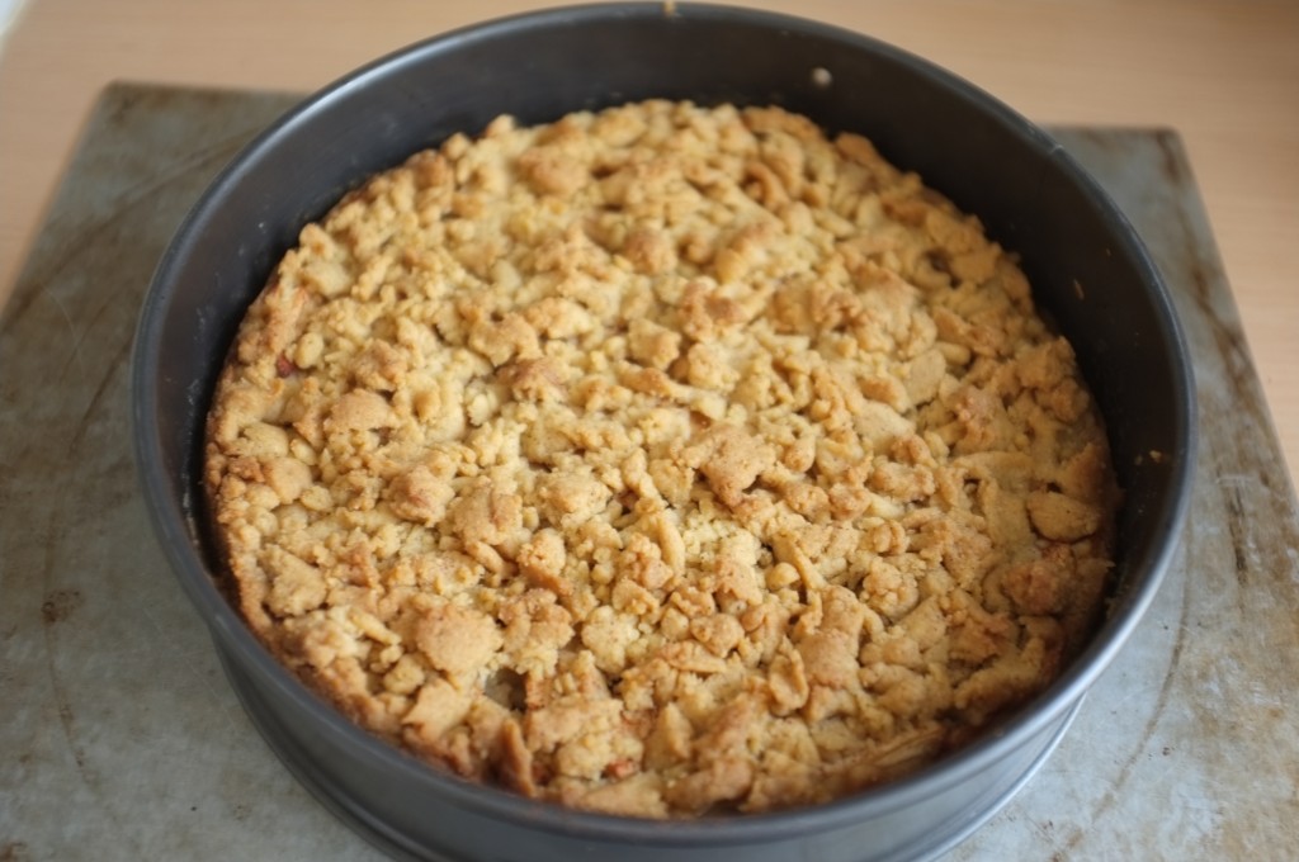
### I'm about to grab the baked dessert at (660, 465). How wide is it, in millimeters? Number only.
240

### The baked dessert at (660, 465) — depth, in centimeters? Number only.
53.2

